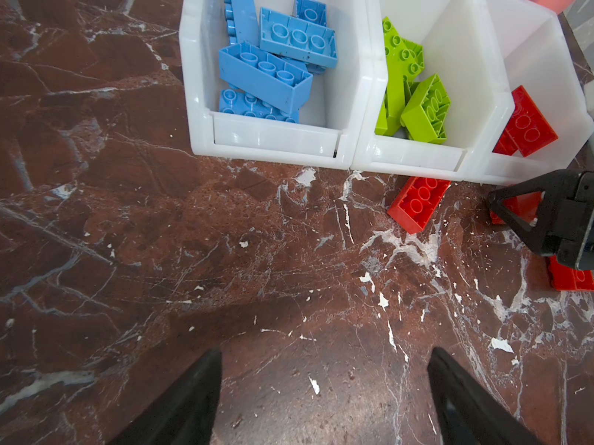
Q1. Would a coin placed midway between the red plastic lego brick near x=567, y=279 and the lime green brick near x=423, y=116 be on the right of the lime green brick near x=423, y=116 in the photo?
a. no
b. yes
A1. b

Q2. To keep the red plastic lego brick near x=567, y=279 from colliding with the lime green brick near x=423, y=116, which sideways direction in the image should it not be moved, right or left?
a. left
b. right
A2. a

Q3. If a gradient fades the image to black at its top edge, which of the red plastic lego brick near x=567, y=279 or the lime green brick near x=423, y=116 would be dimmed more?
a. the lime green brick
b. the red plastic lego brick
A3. a

